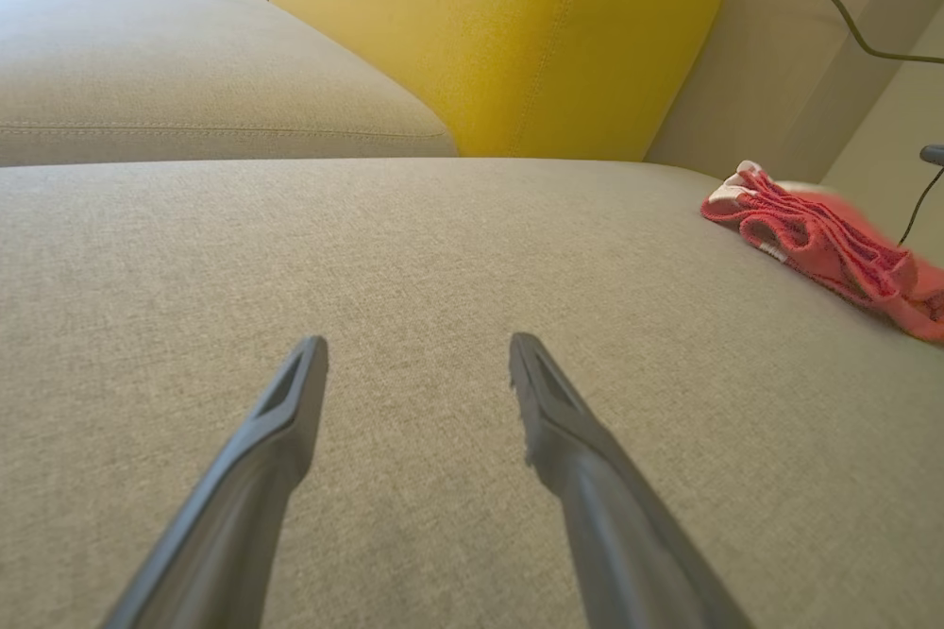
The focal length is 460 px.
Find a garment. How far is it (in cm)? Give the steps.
Location: (840, 252)
Opposite edges: (834, 294), (873, 227)
Span in the image = sqrt((873 - 834)^2 + (294 - 227)^2) = 78 px
Actual span: about 5.3 cm
Depth = focal length * actual span / span in the image = 460 * 5.3 / 78 = 31.3 cm
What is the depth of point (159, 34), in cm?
54.2
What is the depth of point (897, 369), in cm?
24.8
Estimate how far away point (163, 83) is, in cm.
44.0
